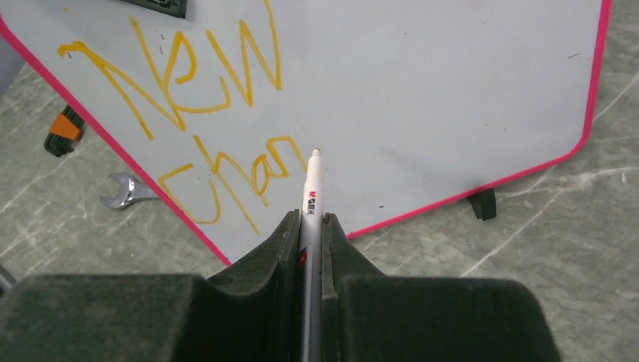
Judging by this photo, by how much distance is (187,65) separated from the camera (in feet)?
0.67

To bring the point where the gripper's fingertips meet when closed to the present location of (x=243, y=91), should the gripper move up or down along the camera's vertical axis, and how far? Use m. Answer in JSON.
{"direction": "up", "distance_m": 0.077}

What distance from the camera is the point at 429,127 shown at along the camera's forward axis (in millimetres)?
254

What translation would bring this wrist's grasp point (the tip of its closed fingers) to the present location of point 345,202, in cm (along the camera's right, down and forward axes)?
(2.3, 0.1, 13.9)

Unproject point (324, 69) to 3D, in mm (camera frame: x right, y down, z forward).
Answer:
(-1, -73, 214)

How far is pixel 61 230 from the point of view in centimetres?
42.2

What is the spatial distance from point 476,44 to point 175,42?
0.19m

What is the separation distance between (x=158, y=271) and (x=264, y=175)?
8.57 inches

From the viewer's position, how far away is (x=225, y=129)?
23.4cm

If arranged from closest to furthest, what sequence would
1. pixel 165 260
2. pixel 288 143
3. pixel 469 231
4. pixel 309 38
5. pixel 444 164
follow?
pixel 309 38 → pixel 288 143 → pixel 444 164 → pixel 469 231 → pixel 165 260

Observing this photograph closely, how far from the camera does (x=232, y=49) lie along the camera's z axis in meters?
0.20

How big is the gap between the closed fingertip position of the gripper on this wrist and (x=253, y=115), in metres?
0.11

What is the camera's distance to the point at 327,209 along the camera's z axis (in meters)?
0.29

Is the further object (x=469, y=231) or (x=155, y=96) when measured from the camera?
(x=469, y=231)

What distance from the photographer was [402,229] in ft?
1.08

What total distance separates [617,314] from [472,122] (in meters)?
0.21

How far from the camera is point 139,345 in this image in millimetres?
30

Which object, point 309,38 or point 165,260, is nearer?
point 309,38

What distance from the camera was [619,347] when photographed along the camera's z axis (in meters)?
0.27

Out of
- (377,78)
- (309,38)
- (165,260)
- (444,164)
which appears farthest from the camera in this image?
(165,260)

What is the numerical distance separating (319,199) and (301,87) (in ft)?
0.34

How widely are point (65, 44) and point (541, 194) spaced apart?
38.8 centimetres

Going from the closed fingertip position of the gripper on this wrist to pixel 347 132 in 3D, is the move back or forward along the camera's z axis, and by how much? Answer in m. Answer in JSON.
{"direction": "forward", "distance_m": 0.096}

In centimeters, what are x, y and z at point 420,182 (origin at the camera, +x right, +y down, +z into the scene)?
(8.4, 0.3, 28.6)

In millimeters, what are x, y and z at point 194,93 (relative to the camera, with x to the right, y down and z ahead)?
(-86, -57, 215)

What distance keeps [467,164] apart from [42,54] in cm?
30.8

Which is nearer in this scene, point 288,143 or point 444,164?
point 288,143
